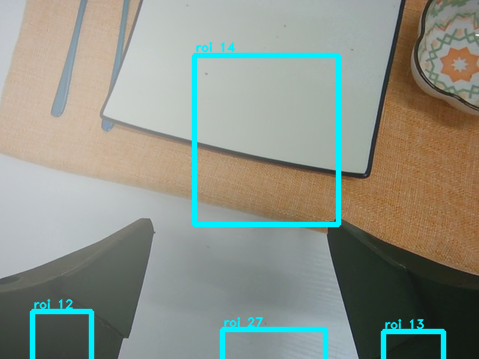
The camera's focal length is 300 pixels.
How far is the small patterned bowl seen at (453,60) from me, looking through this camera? 23cm
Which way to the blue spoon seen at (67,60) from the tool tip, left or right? Left
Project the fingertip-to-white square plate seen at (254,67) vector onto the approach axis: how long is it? 15cm
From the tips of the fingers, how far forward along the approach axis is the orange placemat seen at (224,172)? 8cm
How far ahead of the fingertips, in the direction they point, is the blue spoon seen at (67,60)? 18cm
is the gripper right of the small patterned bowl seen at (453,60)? No
